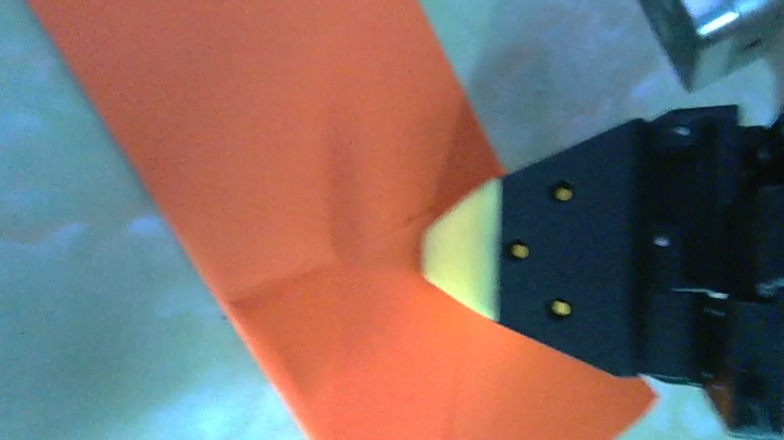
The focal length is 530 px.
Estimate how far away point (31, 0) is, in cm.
12.6
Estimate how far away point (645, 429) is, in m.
0.20
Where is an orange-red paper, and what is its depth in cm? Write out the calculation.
Pixel: (280, 98)
Edge pixels: (203, 276), (469, 107)
Span in pixels = √((469 − 203)² + (276 − 107)²) = 315 px
True span ≈ 9.7 cm
Depth = focal length × true span / span in pixels = 530 × 9.7 / 315 = 16.3 cm
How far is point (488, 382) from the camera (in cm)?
17.6
